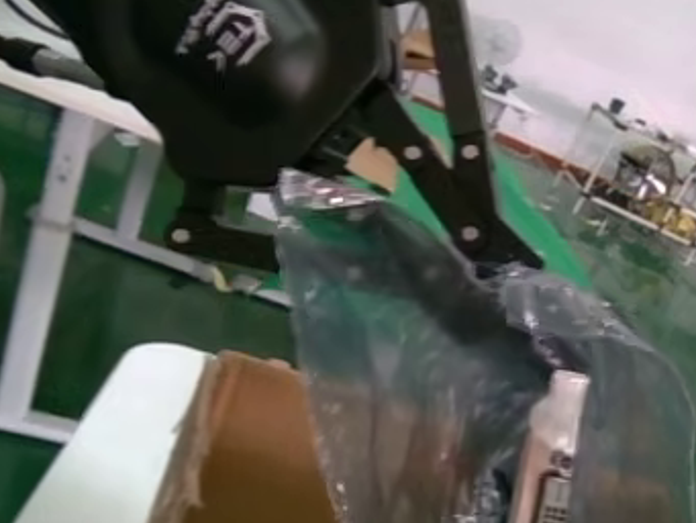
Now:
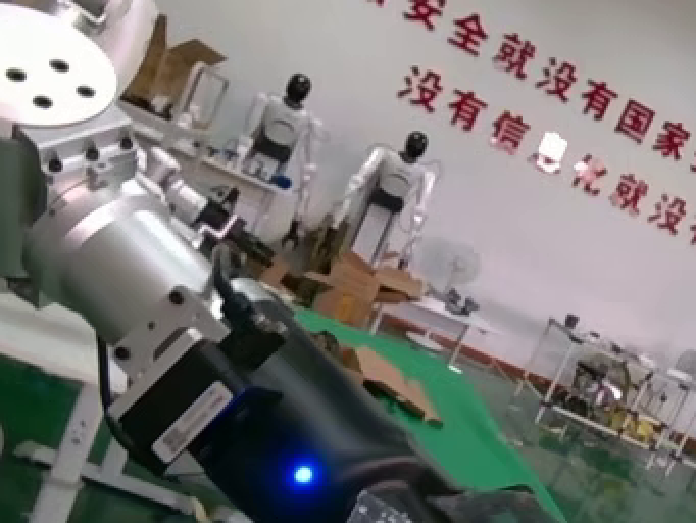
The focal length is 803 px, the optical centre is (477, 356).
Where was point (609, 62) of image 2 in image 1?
out of view
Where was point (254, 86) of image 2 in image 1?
out of view
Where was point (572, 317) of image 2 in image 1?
[618, 102]
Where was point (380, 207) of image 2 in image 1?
out of view
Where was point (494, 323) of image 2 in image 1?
[533, 105]
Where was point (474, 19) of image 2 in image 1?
out of view
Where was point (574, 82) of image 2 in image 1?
out of view
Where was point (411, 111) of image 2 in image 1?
out of view
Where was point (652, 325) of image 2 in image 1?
out of view
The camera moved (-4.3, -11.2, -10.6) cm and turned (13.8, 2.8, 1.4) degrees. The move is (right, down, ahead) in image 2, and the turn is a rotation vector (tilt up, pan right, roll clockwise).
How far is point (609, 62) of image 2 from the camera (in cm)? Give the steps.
In image 1: out of view, so can't triangulate
Depth ≈ 683.4 cm
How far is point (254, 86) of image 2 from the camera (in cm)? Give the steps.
In image 1: out of view, so can't triangulate
Depth ≈ 625.9 cm
